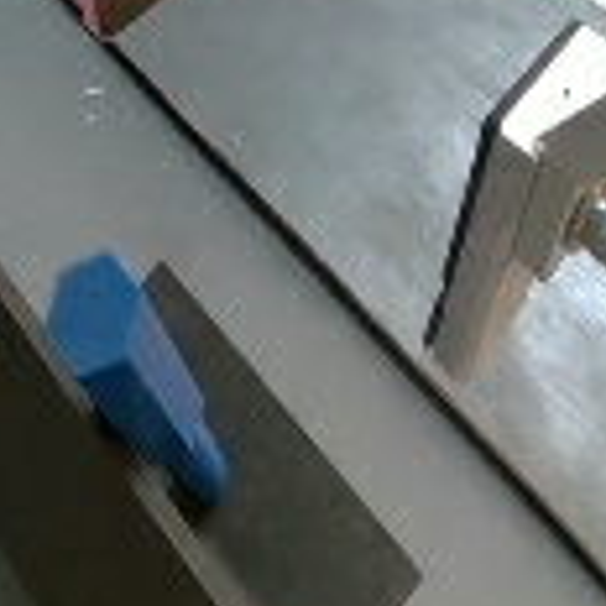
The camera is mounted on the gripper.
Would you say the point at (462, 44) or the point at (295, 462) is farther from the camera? The point at (462, 44).
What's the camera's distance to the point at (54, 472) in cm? 20.5 centimetres.
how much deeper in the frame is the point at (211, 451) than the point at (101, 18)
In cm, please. 9.5 centimetres.
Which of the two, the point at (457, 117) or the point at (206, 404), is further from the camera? The point at (457, 117).
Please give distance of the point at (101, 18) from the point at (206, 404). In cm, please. 13.4 centimetres.
